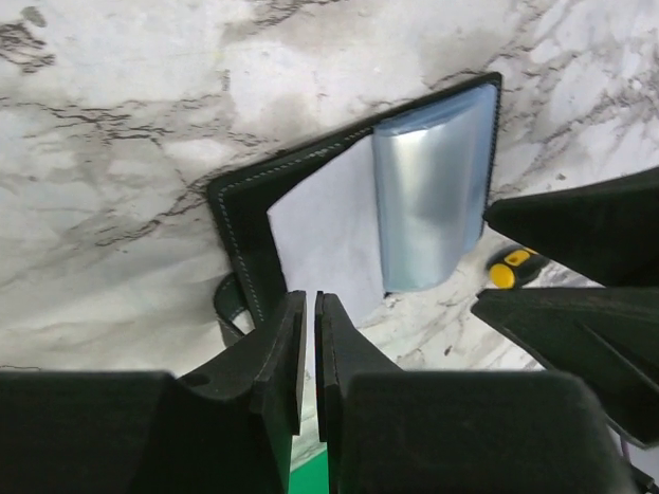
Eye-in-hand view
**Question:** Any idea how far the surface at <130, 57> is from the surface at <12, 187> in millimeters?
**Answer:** Approximately 50 mm.

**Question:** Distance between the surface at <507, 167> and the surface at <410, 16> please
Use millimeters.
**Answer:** ~127 mm

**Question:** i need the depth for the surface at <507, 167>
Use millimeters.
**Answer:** Somewhere near 258 mm.

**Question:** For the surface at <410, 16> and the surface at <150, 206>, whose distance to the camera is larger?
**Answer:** The surface at <410, 16> is more distant.

